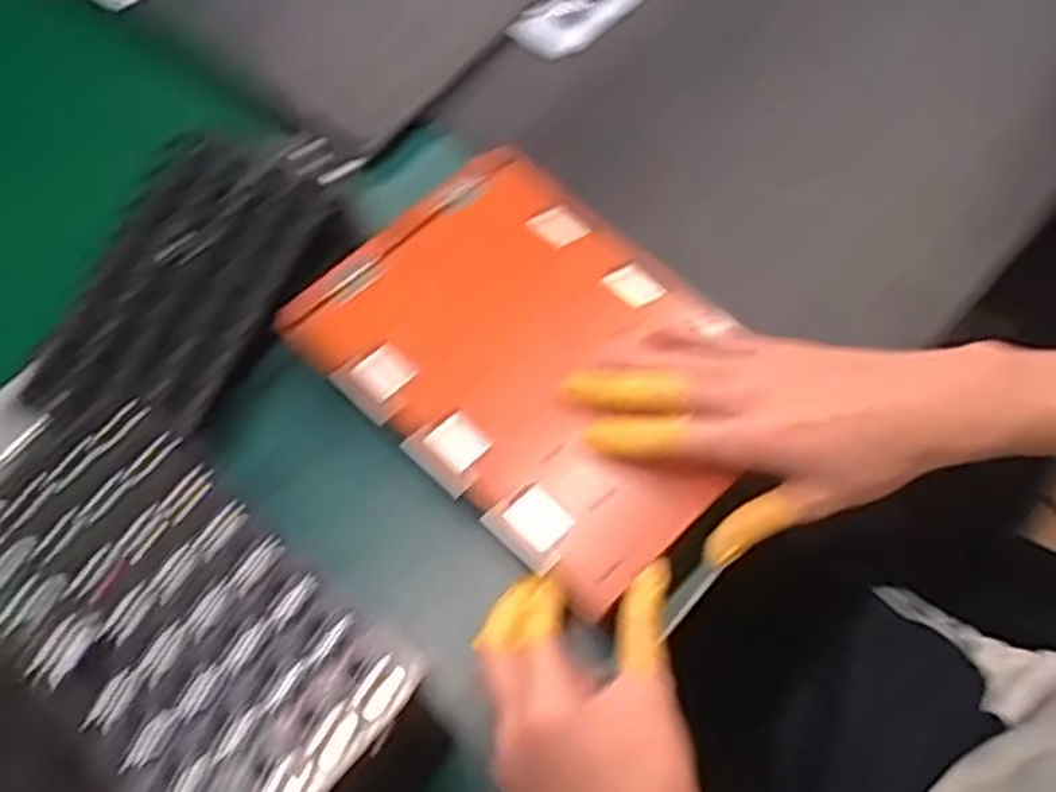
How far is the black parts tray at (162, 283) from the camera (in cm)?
54.2
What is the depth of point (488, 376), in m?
0.507
